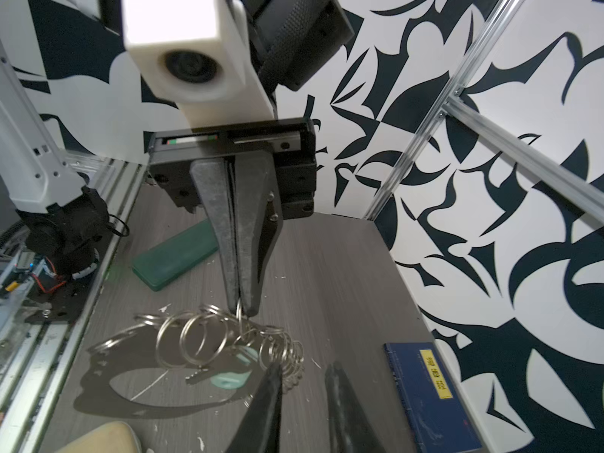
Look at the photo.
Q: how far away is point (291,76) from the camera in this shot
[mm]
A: The camera is 193 millimetres from point (291,76).
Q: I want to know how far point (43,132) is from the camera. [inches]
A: 12.6 inches or so.
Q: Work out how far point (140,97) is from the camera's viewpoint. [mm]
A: That's 582 millimetres.
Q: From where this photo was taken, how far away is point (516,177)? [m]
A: Point (516,177) sits about 0.531 metres away.
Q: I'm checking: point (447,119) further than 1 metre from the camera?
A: No.
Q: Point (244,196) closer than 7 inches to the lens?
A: Yes.
